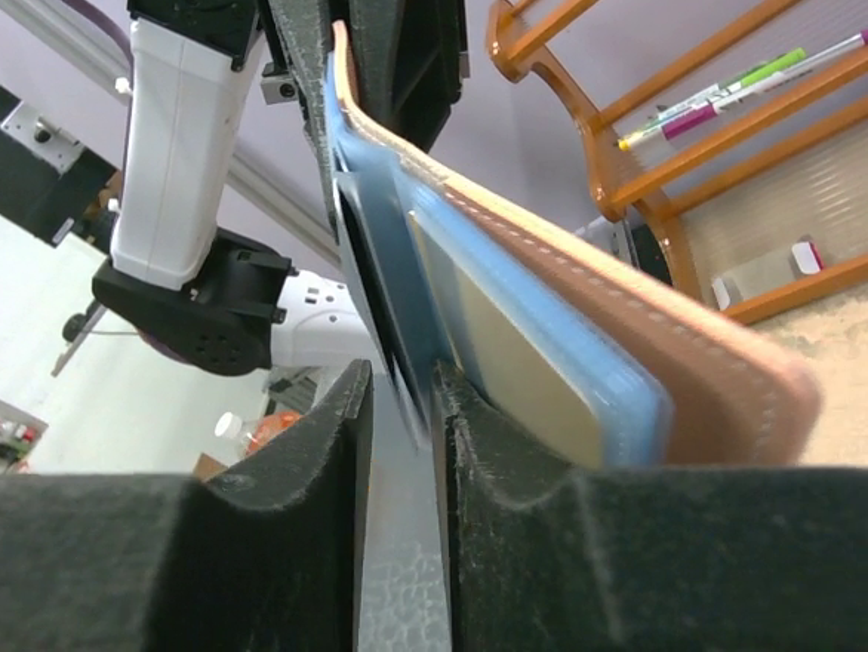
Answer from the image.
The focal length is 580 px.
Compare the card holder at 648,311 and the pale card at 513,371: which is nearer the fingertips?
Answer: The pale card.
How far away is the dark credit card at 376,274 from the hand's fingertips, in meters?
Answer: ~0.026m.
